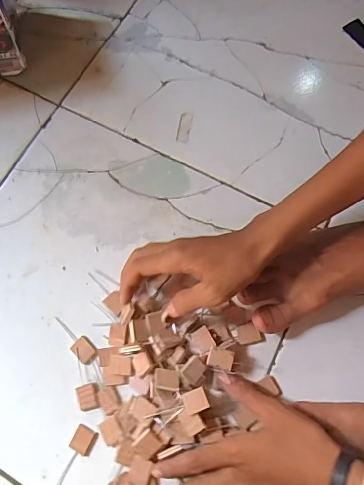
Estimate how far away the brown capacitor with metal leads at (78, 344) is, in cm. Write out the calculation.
Opposite edges: (56, 316), (93, 361)
Real size ~ 6.6 cm
Size in the image = sqrt((93 - 56)**2 + (361 - 316)**2) = 58 px
Focal length ~ 400 px
Distance = focal length * real size / size in the image = 400 * 6.6 / 58 = 45.5 cm
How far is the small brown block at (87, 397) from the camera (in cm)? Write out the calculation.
Opposite edges: (88, 383), (88, 411)
Real size ~ 3.1 cm
Size in the image = 411 - 383 = 28 px
Distance = focal length * real size / size in the image = 400 * 3.1 / 28 = 44.3 cm
